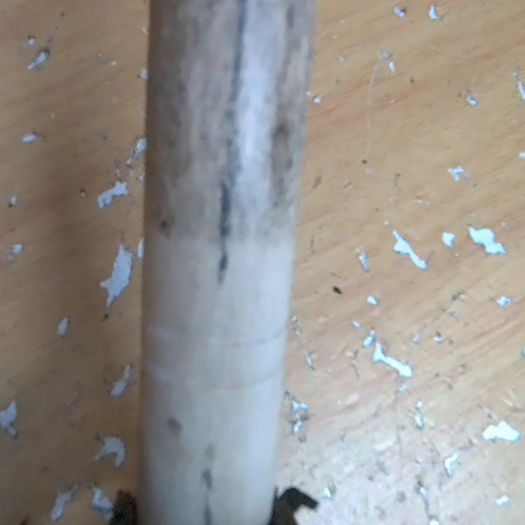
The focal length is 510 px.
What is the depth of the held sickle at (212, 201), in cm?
7.0
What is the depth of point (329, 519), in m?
0.127
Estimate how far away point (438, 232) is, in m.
0.144
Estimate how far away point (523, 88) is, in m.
0.156
